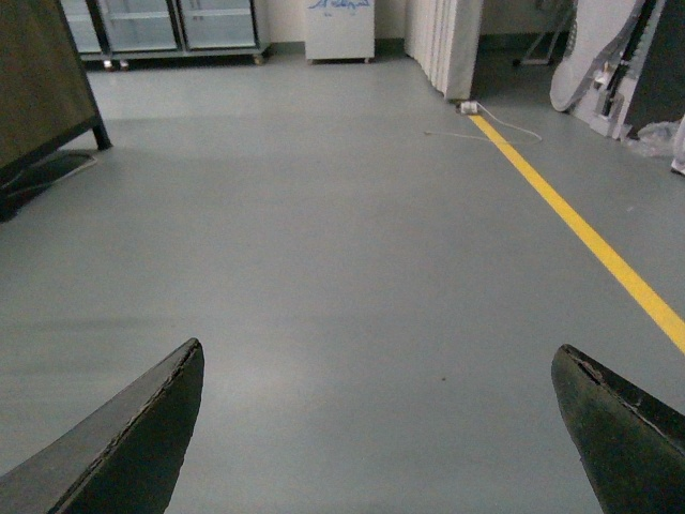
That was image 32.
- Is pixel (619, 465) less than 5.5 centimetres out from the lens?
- no
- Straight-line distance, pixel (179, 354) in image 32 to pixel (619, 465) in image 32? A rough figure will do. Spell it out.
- nine centimetres
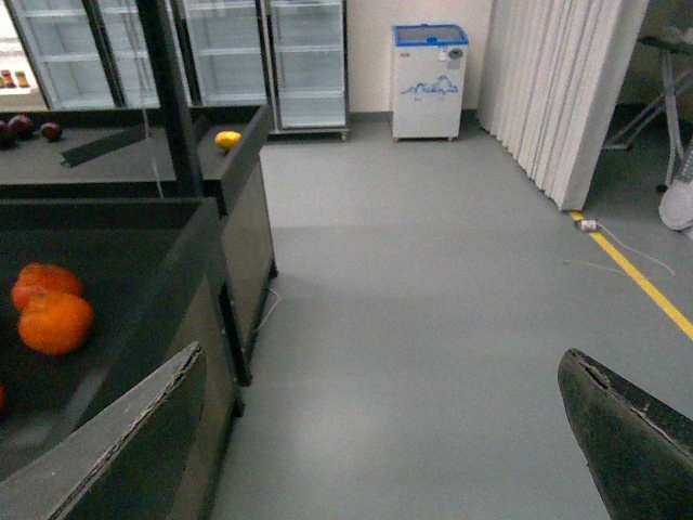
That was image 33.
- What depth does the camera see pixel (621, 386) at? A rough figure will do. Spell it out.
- eight centimetres
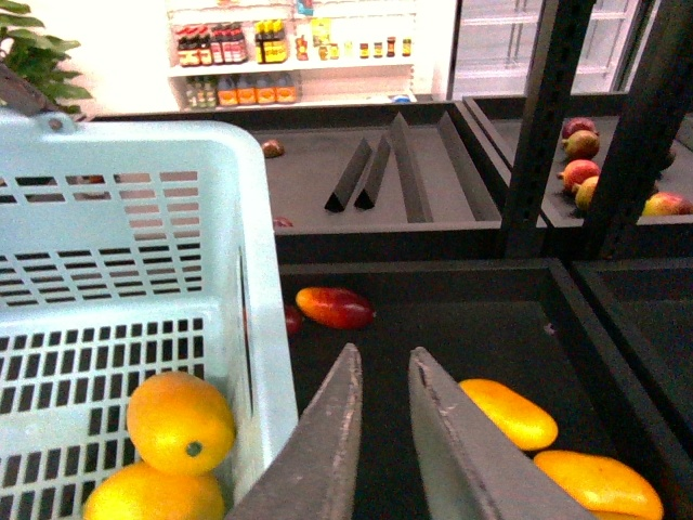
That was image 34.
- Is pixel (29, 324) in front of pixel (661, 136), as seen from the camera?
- yes
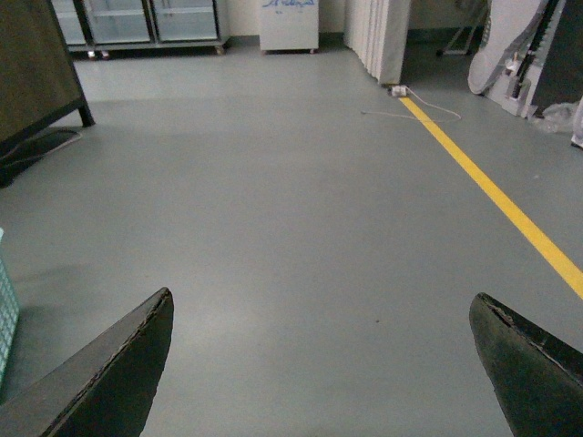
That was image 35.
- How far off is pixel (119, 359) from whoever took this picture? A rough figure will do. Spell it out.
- seven centimetres
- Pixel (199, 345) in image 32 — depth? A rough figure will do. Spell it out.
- ten centimetres
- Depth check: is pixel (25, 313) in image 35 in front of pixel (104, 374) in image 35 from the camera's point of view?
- no
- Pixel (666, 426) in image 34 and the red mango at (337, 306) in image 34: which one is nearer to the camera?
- pixel (666, 426) in image 34
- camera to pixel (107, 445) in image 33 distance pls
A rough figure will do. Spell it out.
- seven centimetres
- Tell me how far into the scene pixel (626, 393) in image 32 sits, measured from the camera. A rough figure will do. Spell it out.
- eight centimetres
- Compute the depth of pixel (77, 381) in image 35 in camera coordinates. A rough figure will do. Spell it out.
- seven centimetres
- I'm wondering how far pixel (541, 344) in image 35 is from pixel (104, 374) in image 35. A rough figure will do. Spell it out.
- nine centimetres
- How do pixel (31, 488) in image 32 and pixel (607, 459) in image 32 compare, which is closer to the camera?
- pixel (31, 488) in image 32
